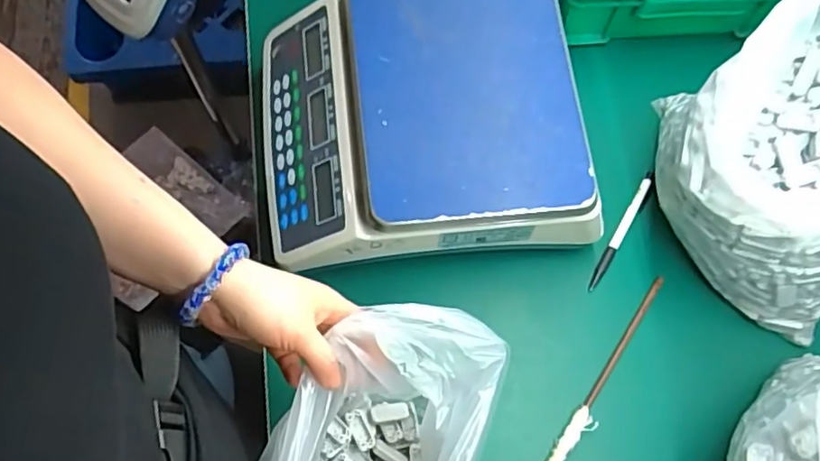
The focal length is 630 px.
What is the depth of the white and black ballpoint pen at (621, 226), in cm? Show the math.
Edge pixels: (653, 172), (590, 291)
True size across the view ≈ 13.2 cm
Size in pixels = √((653 − 590)² + (291 − 172)²) = 135 px
Distance from the camera = focal length × true size / size in pixels = 630 × 13.2 / 135 = 61.6 cm
